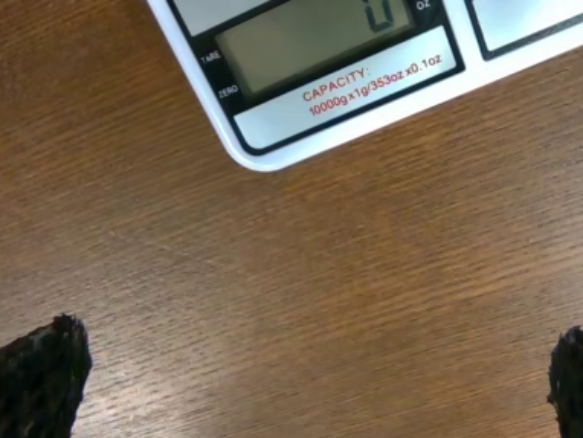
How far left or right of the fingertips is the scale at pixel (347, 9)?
right by 0.6cm
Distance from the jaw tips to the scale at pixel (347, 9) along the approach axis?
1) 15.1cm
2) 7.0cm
2) 7.0cm
